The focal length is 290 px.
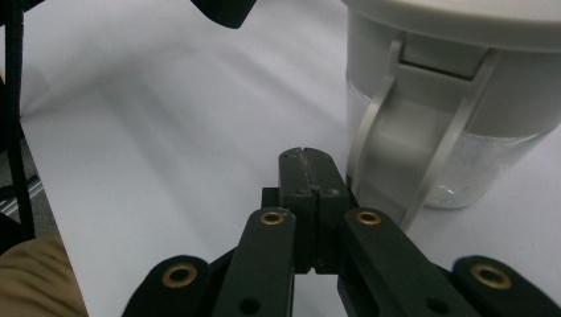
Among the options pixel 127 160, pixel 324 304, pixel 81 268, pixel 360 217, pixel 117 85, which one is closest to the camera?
pixel 360 217

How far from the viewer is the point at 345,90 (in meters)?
0.195

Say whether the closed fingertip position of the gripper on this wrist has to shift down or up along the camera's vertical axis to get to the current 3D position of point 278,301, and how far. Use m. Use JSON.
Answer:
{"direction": "down", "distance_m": 0.017}

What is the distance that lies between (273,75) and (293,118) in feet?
0.146

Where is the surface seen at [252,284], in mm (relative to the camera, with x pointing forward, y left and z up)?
(50, 5, -22)

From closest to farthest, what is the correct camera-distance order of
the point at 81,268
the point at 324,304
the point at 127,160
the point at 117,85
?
the point at 324,304, the point at 81,268, the point at 127,160, the point at 117,85

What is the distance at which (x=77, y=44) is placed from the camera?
302 millimetres

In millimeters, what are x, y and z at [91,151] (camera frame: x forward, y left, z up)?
(221, 145, 5)

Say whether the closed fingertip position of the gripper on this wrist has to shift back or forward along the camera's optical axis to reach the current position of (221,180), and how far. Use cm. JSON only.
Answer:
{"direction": "forward", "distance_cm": 6.9}

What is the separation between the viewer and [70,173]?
0.704 feet

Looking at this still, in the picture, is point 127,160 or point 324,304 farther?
point 127,160

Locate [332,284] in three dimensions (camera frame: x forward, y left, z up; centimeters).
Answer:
(13.8, -2.5, -6.1)

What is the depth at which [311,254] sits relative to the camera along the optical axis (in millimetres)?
82

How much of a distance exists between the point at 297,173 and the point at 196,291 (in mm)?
49

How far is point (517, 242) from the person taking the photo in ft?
0.425

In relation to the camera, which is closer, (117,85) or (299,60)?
(299,60)

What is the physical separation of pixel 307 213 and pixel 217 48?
0.211 m

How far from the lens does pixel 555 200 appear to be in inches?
5.30

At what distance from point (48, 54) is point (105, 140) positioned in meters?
0.167

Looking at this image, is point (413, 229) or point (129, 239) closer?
point (413, 229)

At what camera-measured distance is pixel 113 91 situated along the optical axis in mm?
251

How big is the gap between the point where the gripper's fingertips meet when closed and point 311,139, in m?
0.072

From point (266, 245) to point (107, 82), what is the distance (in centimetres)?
26.4

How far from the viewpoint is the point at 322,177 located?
0.089 m

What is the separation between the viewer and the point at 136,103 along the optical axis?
23.6cm

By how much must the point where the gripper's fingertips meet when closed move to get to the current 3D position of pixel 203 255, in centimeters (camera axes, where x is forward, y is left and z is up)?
(4.7, 5.2, -4.8)

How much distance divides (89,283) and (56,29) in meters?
0.306
